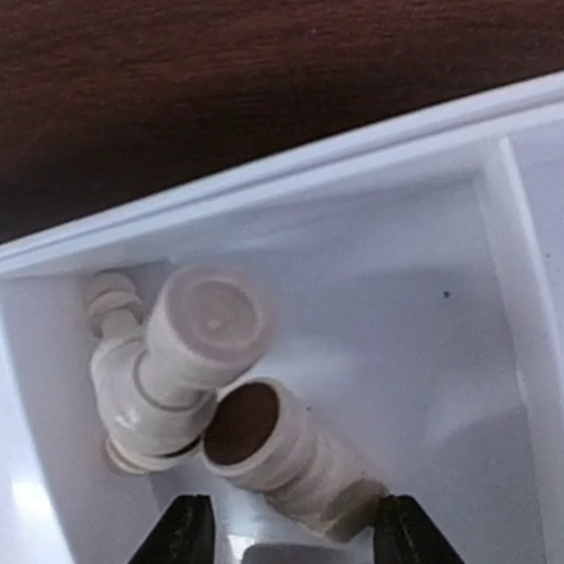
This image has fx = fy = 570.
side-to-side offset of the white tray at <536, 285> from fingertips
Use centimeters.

Right 3.0 cm

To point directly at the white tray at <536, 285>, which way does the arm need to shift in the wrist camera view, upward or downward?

Up

